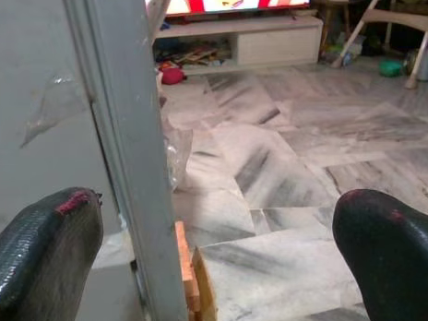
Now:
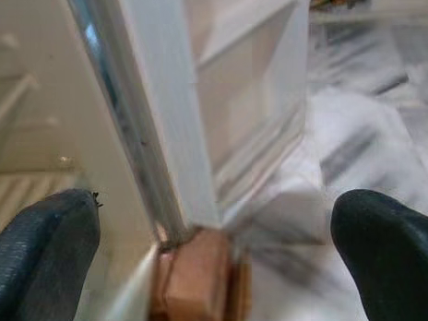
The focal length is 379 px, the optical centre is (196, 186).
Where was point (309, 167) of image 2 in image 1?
[226, 181]
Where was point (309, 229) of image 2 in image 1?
[242, 226]
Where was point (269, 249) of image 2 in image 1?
[215, 246]
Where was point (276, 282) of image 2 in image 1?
[229, 270]
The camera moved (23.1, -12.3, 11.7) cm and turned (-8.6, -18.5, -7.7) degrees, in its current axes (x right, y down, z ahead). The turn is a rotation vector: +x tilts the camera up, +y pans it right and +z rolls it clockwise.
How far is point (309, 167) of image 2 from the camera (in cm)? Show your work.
Match in image 1: (226, 181)
Lens distortion: small
With the camera's turn undone = (226, 181) rotated by (8.6, 18.5, 7.7) degrees = (363, 134)
Shift in x = 363 - 309 = 54 px
Pixels from centre = 363 - 196 = 167 px
Depth = (focal length * move right - pixels from centre * move ahead) / shift = (379 * 23.1 - 167 * 11.7) / 54 = (8754.9 - 1953.9) / 54 = 6801 / 54 = 125.9 cm
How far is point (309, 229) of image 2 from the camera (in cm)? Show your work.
Match in image 1: (242, 226)
Lens distortion: small
With the camera's turn undone = (242, 226) rotated by (8.6, 18.5, 7.7) degrees = (373, 185)
Shift in x = 373 - 309 = 64 px
Pixels from centre = 373 - 196 = 177 px
Depth = (focal length * move right - pixels from centre * move ahead) / shift = (379 * 23.1 - 177 * 11.7) / 64 = (8754.9 - 2070.9) / 64 = 6684 / 64 = 104.4 cm
